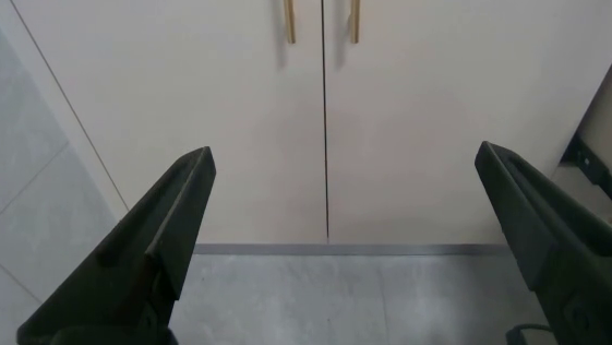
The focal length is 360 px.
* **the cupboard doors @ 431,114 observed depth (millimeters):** 556
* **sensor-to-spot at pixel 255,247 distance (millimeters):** 923
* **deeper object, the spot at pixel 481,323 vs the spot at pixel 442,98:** spot at pixel 481,323
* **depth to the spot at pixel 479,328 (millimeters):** 762
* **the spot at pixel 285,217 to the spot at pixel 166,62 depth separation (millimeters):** 225
